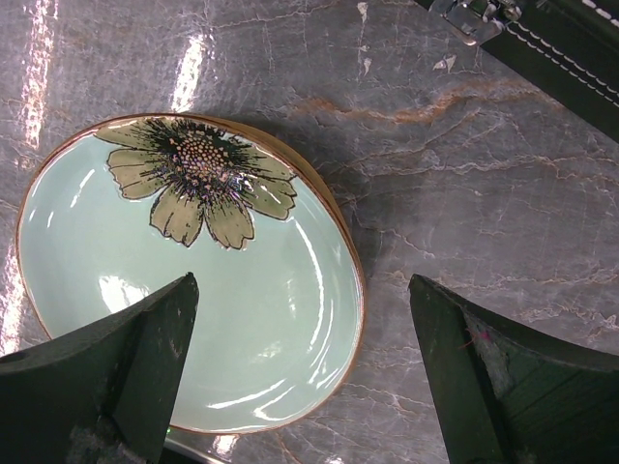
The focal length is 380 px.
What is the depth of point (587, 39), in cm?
11.6
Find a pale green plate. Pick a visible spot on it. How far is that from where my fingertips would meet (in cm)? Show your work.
Where the fingertips would meet: pixel (302, 285), depth: about 14.9 cm
Pale green plate: pixel (280, 319), depth: about 21.7 cm
Forward = object depth - fingertip depth = 21.7 - 14.9 = 6.8 cm
Right of the fingertips: about -1.3 cm
Down from the fingertips: about 2.9 cm
Total distance = sqrt(forward^2 + right^2 + down^2) = sqrt(6.8^2 + (-1.3)^2 + 2.9^2) = 7.5 cm
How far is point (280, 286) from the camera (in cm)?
21.2
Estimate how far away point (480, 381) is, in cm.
9.1
